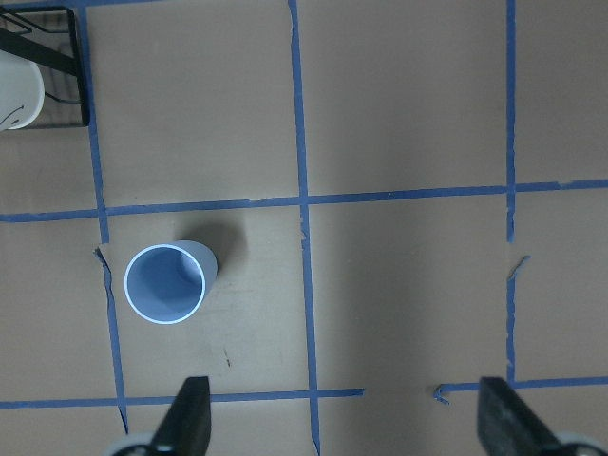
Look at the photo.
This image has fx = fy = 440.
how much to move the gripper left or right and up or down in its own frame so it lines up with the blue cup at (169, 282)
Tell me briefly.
The gripper should go 17.2 centimetres left and 4.2 centimetres down.
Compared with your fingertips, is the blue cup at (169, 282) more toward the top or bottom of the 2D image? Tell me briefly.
The blue cup at (169, 282) is closer to the top edge than the fingertips.
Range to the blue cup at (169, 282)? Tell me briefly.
51.1 centimetres from the camera.
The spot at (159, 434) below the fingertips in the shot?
Yes.
